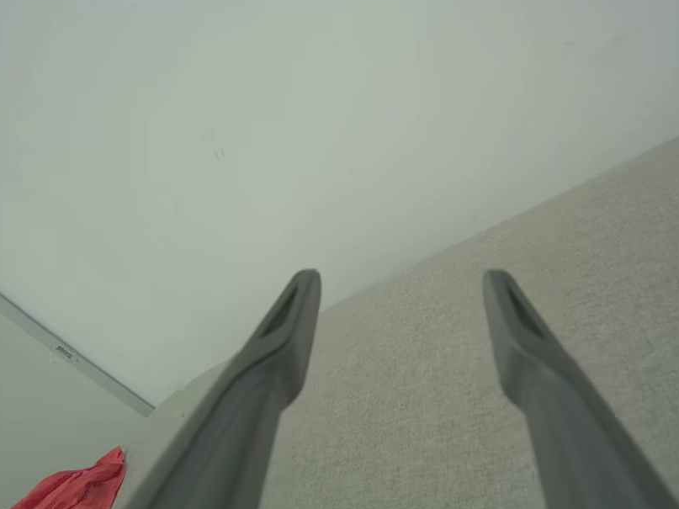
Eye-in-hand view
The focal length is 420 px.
[request] what is distance of the spot at pixel (x=510, y=42) to the camera
[reply] 48.2 cm
[request] Looking at this photo, is the spot at pixel (x=293, y=195) farther from the camera than the spot at pixel (x=363, y=443)?
[reply] yes
[request] For this image, determine the depth of the spot at pixel (x=393, y=182).
[reply] 61.8 cm
[request] Distance from the spot at pixel (x=227, y=87) to the spot at pixel (x=393, y=182)?
[reply] 27.1 cm
[request] Of the spot at pixel (x=227, y=87) and the spot at pixel (x=33, y=386), which is a longer way from the camera?
[reply] the spot at pixel (x=33, y=386)
